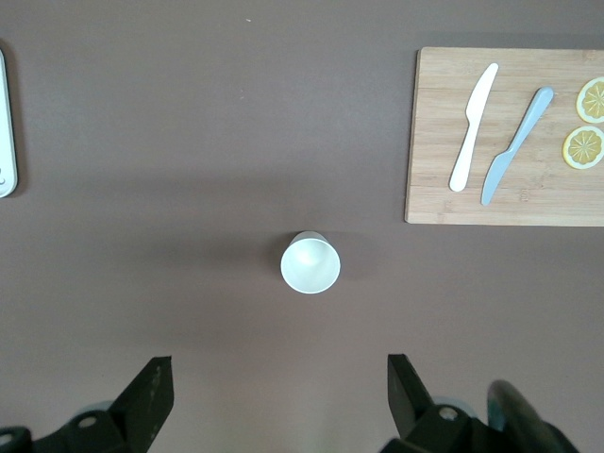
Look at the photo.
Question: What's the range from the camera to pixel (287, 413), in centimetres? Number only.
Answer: 62.2

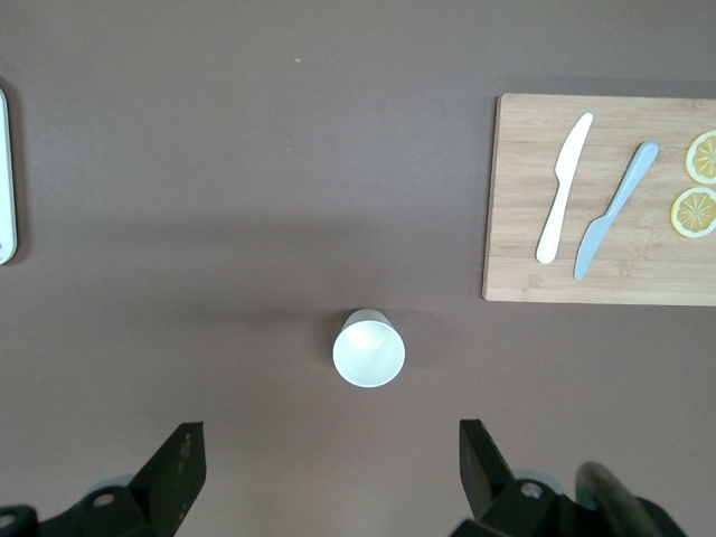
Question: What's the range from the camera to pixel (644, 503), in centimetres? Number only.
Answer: 9.5

